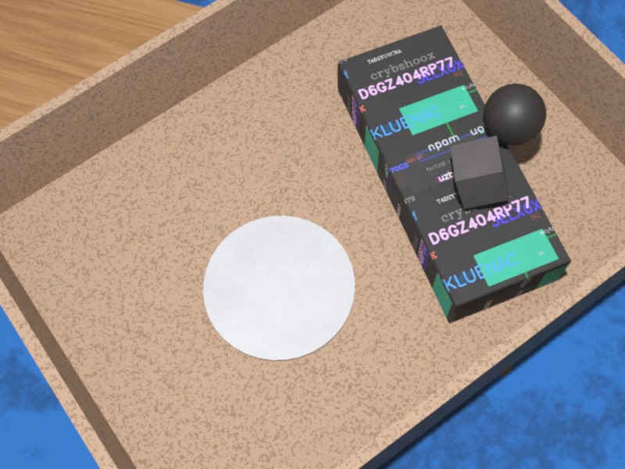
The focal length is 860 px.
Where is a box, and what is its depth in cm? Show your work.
Position in the image: (415, 171)
Endpoints: (391, 43), (512, 298)
Span in pixels = √((512 − 391)² + (298 − 43)²) = 282 px
True span ≈ 19.4 cm
Depth = focal length × true span ÷ span in pixels = 860 × 19.4 ÷ 282 = 59.2 cm
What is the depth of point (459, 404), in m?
0.539
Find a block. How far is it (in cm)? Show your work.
Position in the image: (480, 172)
Endpoints: (473, 141), (485, 204)
Span in pixels = √((485 − 473)² + (204 − 141)²) = 64 px
True span ≈ 4.0 cm
Depth = focal length × true span ÷ span in pixels = 860 × 4.0 ÷ 64 = 53.8 cm
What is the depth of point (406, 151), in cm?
56.6
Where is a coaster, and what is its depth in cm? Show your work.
Position in the image: (279, 288)
Endpoints: (203, 288), (354, 288)
Span in pixels = 354 − 203 = 151 px
True span ≈ 10.0 cm
Depth = focal length × true span ÷ span in pixels = 860 × 10.0 ÷ 151 = 57.0 cm
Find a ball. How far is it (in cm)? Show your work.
Position in the image: (515, 114)
Endpoints: (483, 111), (545, 117)
Span in pixels = √((545 − 483)² + (117 − 111)²) = 62 px
True span ≈ 3.9 cm
Depth = focal length × true span ÷ span in pixels = 860 × 3.9 ÷ 62 = 54.1 cm
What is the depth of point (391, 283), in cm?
57.1
